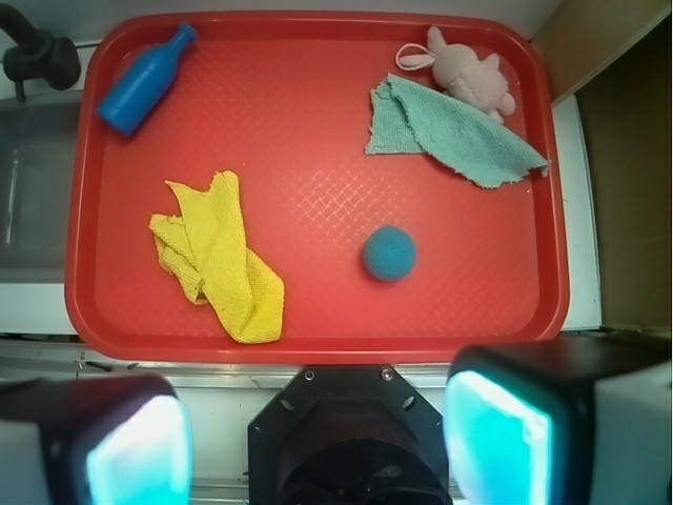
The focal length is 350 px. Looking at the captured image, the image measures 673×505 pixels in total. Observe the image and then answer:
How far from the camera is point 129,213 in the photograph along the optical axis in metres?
0.284

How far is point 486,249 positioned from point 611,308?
0.131 metres

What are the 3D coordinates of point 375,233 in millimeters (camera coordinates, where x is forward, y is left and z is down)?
(262, -42, -19)

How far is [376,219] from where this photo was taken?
0.950 feet

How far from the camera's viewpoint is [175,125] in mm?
292

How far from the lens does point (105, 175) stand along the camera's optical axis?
286mm

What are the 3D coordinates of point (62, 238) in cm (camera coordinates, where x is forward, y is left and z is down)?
(28.3, 21.9, -1.7)

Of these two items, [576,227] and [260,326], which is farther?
[576,227]

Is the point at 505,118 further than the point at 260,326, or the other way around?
the point at 505,118

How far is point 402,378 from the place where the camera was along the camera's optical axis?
258mm

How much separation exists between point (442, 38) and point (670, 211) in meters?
0.234

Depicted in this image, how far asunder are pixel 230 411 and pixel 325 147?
0.231 m

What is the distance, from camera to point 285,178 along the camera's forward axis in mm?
290

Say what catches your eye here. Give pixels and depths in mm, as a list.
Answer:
- blue ball (389, 255): 250 mm

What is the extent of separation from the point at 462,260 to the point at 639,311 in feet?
0.502

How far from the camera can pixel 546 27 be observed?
0.294 metres

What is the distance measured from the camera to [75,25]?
290 mm
